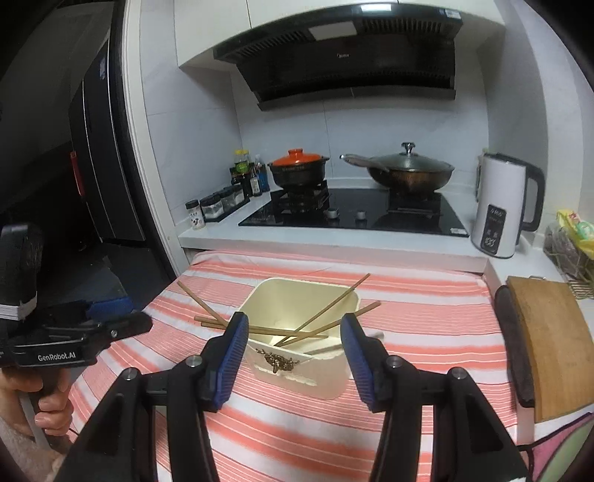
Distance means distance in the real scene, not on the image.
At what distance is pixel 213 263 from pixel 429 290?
0.606m

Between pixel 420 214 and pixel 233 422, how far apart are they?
74.3 cm

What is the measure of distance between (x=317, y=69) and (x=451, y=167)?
0.620 meters

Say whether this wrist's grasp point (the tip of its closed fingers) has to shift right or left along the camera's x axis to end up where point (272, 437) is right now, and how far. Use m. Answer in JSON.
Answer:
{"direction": "left", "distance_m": 0.030}

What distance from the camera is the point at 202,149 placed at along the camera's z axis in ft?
2.880

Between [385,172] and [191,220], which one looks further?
[191,220]

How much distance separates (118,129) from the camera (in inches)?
22.13

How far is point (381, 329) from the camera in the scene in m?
0.381

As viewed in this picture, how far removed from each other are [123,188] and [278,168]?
2.218 feet

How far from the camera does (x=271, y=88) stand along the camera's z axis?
78.9cm

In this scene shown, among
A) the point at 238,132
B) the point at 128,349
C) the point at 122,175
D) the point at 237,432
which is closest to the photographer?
the point at 237,432

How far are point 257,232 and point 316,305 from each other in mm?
418

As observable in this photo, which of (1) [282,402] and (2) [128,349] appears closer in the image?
(1) [282,402]

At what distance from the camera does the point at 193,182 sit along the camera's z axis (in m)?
0.861

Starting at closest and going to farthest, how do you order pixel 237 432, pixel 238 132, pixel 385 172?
pixel 237 432 < pixel 385 172 < pixel 238 132

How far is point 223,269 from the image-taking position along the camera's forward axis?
650 mm

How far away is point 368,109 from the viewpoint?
0.820 meters

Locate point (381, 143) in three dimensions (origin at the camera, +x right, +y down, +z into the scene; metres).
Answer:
(0.399, -0.507, 0.881)

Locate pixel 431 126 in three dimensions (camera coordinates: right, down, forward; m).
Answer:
(0.602, -0.566, 0.740)

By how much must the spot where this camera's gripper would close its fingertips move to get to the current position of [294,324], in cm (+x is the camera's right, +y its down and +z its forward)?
(0.1, 8.2, 25.7)

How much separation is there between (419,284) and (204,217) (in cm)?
80.0

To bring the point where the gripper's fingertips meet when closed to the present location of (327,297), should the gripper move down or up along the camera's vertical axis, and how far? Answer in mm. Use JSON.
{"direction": "down", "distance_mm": 26}

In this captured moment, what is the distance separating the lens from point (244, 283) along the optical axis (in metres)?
0.576

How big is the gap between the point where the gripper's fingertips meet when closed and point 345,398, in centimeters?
24.6

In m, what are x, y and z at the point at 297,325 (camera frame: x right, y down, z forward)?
(0.008, 0.120, 0.383)

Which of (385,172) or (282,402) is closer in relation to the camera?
(282,402)

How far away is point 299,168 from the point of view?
0.759 meters
